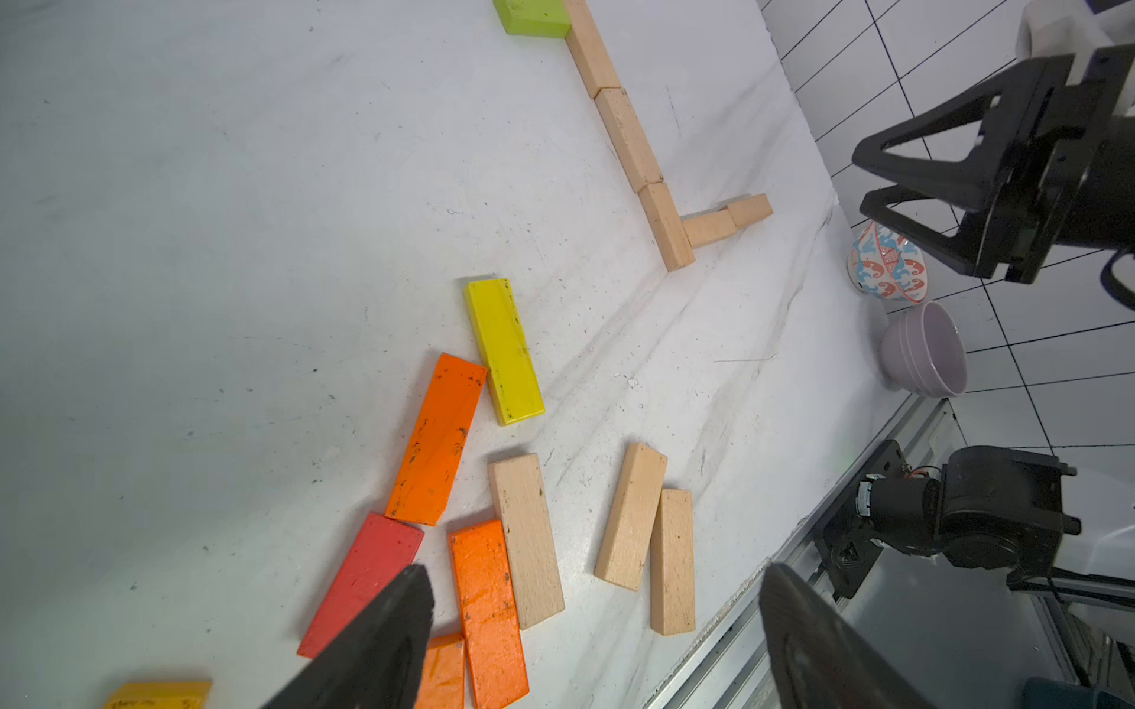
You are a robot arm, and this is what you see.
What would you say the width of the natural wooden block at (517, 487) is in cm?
2.8 centimetres
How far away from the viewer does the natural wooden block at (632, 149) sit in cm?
35.6 centimetres
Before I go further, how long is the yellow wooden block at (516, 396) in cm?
8.8 centimetres
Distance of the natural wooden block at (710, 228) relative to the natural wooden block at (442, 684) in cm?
38.1 centimetres
